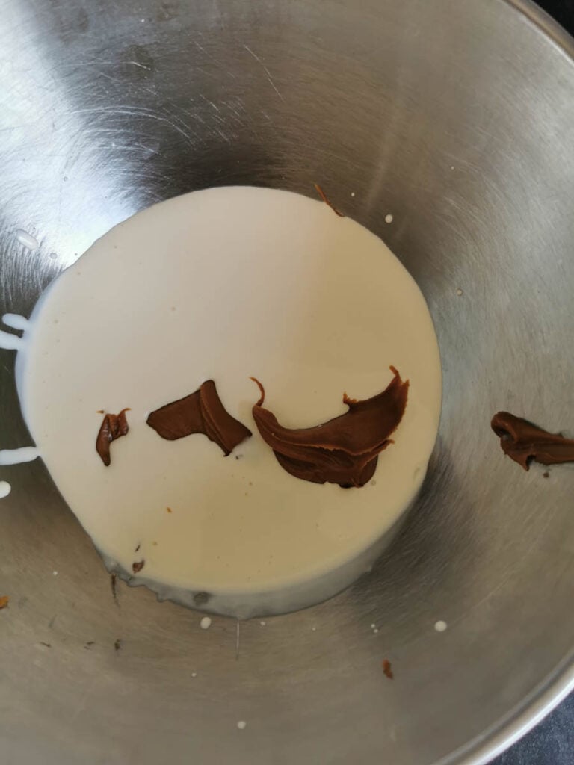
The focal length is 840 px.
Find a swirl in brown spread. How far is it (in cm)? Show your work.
Position in the image: (338, 438)
Endpoints: (275, 455), (400, 420)
Span in pixels = √((400 - 275)² + (455 - 420)²) = 130 px
True span ≈ 4.5 cm
Distance from the camera = focal length · true span / span in pixels = 840 · 4.5 / 130 = 29.1 cm
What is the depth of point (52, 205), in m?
0.32
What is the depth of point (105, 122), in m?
0.31
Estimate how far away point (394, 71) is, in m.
0.28
